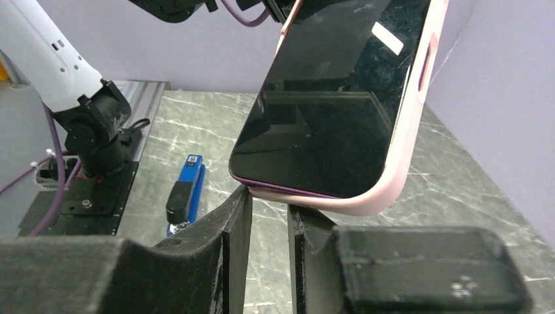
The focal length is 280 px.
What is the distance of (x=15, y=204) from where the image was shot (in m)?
0.41

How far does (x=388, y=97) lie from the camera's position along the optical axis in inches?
3.50

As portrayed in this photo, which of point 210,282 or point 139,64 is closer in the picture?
point 210,282

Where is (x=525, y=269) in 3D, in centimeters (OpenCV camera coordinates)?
(38.5, 18.0, 44.4)

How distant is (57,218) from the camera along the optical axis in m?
0.40

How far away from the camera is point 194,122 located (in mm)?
611

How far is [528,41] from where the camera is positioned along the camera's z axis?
540 millimetres

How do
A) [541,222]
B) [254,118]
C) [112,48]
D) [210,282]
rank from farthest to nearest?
[112,48], [541,222], [254,118], [210,282]

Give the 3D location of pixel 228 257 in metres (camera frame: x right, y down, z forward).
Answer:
(-0.017, 0.031, 0.087)

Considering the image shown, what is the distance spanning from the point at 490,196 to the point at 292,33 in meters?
0.60

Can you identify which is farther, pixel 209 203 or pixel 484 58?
pixel 484 58

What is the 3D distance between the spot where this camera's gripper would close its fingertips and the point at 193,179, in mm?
312

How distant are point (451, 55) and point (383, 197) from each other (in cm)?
81.8

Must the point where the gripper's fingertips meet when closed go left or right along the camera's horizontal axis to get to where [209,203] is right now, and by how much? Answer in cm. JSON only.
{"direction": "left", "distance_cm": 11.3}

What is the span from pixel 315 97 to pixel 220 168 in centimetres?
43.4

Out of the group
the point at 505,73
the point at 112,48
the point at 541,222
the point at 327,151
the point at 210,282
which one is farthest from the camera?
the point at 112,48

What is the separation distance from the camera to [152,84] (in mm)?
690

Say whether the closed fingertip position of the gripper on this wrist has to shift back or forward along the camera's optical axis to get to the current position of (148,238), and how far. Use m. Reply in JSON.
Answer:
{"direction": "forward", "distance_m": 0.256}

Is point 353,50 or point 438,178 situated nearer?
point 353,50

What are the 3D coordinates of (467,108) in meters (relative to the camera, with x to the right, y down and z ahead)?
(0.442, -0.114, 0.673)

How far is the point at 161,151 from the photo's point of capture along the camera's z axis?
0.53 meters

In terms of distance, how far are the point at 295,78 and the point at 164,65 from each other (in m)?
0.65

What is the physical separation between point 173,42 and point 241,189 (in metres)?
0.62

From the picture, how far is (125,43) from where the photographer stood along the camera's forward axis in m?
0.63

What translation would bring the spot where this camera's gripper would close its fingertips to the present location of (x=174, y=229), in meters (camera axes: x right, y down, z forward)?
(-0.149, 0.087, 0.256)

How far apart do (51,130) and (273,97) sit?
398mm

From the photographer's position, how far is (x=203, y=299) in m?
0.06
